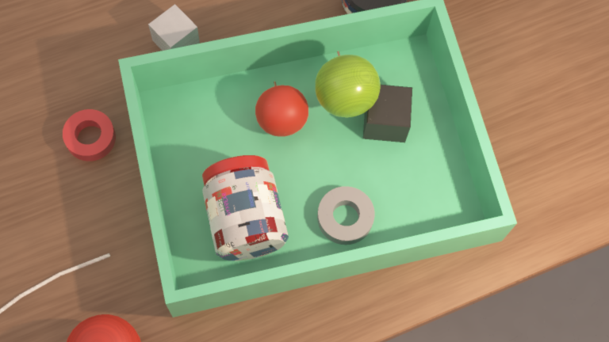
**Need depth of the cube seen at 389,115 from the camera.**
Roughly 1111 millimeters from the viewpoint.

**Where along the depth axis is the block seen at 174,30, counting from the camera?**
Maybe 1155 millimeters.

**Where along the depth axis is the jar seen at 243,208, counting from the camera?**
1033 millimeters.

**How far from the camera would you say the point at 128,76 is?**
The depth is 1097 millimeters.

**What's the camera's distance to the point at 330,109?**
Roughly 1086 millimeters.

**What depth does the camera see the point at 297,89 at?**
1177 millimeters from the camera.

